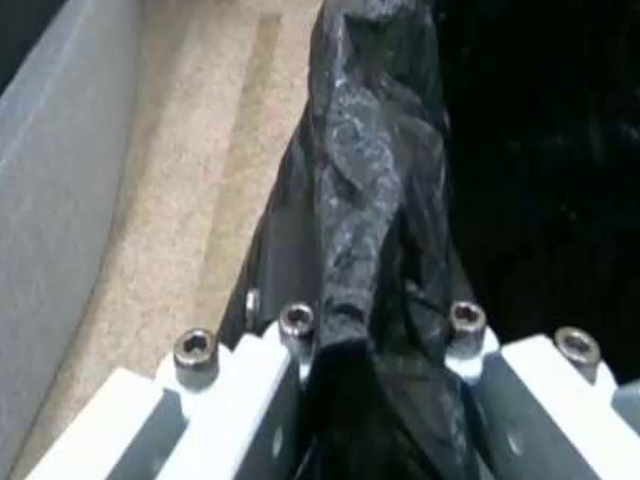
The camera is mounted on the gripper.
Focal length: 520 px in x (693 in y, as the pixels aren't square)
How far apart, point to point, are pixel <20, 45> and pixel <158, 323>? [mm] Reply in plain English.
I'd say 264 mm.
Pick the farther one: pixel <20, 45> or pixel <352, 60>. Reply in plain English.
Probably pixel <20, 45>.
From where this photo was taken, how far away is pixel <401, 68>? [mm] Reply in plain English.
I'd say 127 mm.
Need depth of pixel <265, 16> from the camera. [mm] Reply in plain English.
Roughly 920 mm.
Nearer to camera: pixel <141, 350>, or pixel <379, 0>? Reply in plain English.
Pixel <379, 0> is nearer the lens.
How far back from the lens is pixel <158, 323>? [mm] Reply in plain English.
Maybe 546 mm.
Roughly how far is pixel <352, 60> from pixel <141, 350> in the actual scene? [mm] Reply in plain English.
roughly 461 mm
